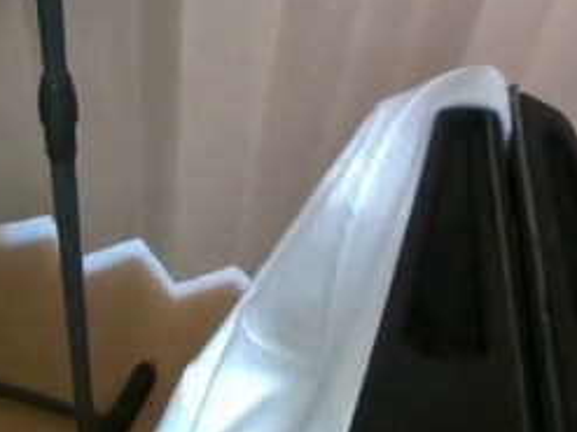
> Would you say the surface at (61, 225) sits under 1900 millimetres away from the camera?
Yes
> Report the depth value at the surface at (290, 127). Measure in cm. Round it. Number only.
123
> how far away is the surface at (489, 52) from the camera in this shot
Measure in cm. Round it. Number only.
98
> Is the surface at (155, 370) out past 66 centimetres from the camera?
Yes
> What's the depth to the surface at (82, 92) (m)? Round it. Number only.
1.27
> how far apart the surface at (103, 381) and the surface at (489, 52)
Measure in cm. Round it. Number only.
90
